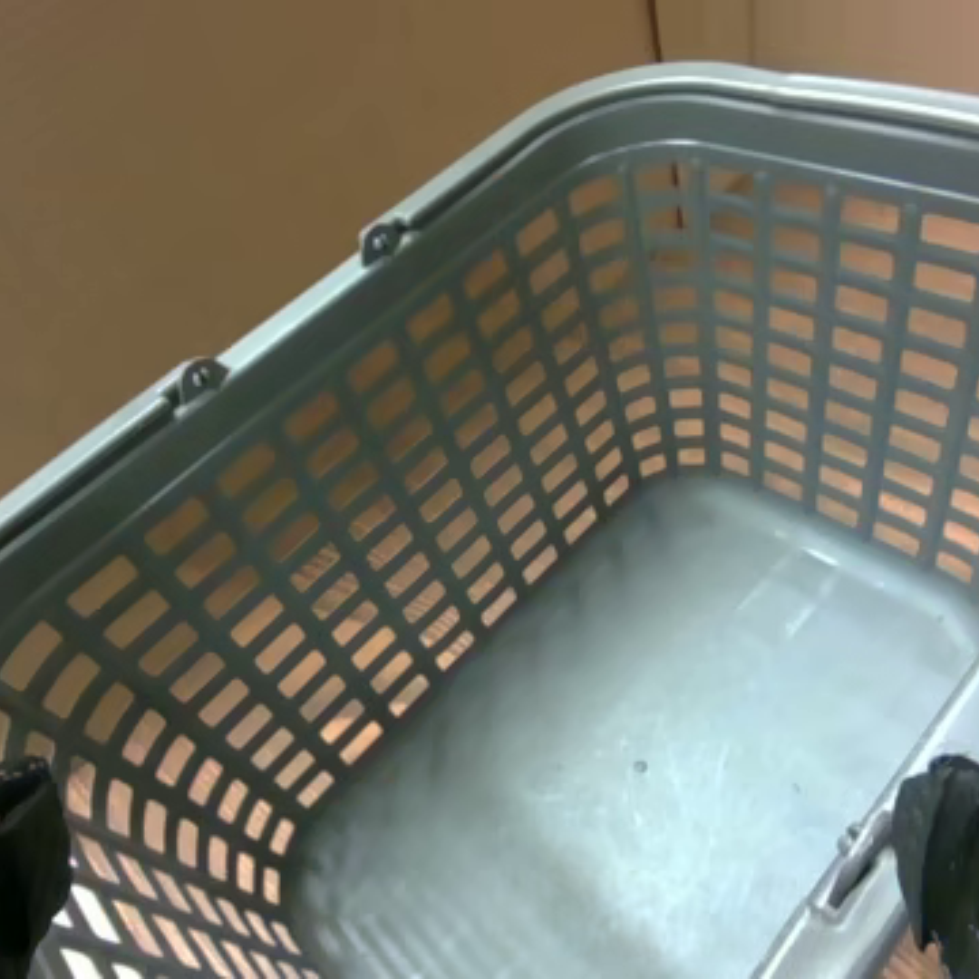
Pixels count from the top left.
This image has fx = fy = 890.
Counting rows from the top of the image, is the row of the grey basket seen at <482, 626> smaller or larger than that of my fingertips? smaller
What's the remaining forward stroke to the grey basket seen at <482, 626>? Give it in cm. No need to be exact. 36
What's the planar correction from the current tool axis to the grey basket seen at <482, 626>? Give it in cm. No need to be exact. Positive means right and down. [-1, 23]
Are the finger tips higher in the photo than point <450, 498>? no
